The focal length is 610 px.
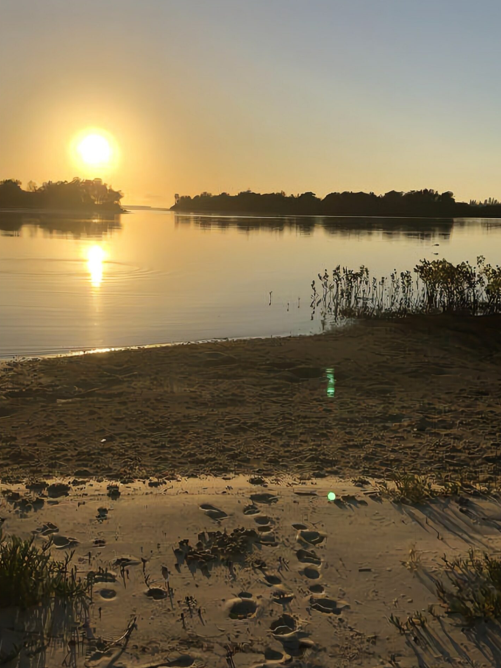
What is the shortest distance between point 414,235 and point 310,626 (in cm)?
5997

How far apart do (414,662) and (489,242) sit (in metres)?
52.3

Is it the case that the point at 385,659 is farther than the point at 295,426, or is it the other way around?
the point at 295,426

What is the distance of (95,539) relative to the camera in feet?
15.5

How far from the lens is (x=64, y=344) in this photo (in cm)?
1429

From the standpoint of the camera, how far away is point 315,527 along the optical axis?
5.06 m

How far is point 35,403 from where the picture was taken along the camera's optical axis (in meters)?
9.14

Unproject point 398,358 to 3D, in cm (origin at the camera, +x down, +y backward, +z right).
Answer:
(50, -1285, 308)

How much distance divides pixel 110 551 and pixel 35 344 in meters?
10.5

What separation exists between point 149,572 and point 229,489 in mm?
1691

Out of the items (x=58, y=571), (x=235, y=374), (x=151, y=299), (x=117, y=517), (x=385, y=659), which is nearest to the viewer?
(x=385, y=659)

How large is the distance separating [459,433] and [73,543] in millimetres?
5310

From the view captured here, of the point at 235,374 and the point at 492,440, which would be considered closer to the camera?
the point at 492,440

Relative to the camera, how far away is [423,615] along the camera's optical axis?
391 centimetres

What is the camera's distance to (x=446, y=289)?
1951 centimetres

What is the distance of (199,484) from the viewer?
19.9 ft

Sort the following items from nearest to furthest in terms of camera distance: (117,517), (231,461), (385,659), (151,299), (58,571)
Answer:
(385,659)
(58,571)
(117,517)
(231,461)
(151,299)

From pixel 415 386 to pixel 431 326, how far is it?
6748 mm

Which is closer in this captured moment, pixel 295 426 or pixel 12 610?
pixel 12 610

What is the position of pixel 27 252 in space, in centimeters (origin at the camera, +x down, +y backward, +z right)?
(-487, -3593, -1337)

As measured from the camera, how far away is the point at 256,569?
440 centimetres

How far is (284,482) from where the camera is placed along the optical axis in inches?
243

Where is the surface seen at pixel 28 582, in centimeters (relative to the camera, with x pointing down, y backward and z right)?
(159, -385, -142)
